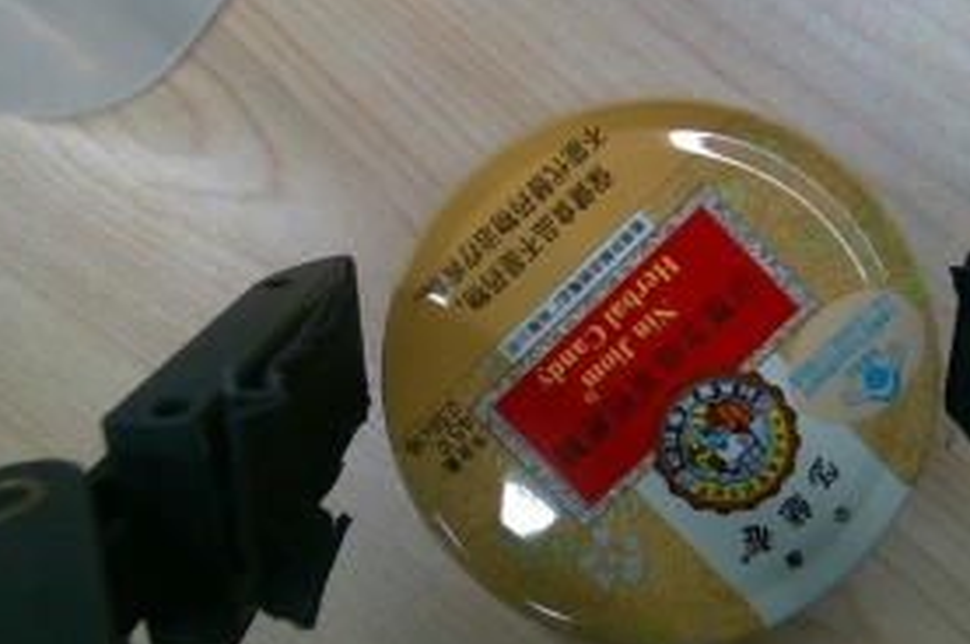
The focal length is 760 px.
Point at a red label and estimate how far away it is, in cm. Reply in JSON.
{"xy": [695, 309], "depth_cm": 9.3}
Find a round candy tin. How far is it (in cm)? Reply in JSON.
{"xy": [663, 362], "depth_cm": 9.3}
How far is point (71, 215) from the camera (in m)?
0.117
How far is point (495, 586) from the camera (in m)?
0.095
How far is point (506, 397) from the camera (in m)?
0.094
